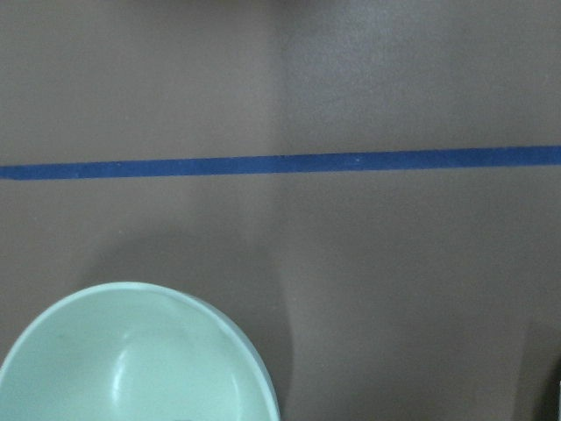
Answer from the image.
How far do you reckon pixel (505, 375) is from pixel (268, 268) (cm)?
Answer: 12.7 cm
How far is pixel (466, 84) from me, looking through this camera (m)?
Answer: 0.211 m
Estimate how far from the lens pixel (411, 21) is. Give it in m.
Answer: 0.218 m
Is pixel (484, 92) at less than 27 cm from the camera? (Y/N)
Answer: Y
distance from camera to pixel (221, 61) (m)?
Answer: 0.235 m
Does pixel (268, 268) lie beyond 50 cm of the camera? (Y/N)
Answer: N
